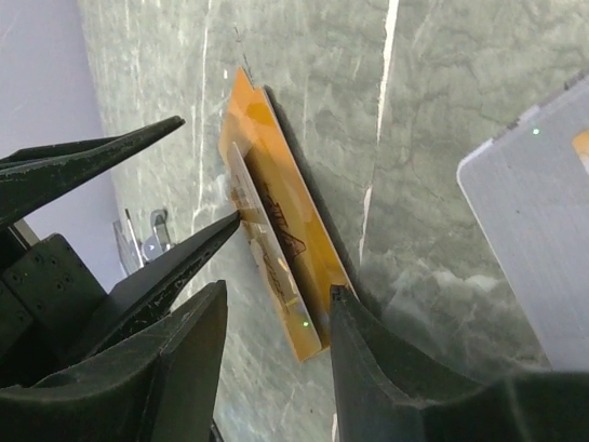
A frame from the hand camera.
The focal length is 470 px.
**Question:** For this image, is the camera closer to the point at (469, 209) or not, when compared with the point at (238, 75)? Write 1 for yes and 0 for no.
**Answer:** 1

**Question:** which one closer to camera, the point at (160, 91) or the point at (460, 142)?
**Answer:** point at (460, 142)

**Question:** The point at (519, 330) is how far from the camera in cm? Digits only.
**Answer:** 9.8

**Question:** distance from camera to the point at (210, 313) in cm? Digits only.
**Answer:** 11.7

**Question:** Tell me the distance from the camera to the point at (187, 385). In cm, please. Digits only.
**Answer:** 9.2

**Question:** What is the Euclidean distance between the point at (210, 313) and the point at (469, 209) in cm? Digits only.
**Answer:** 6.6

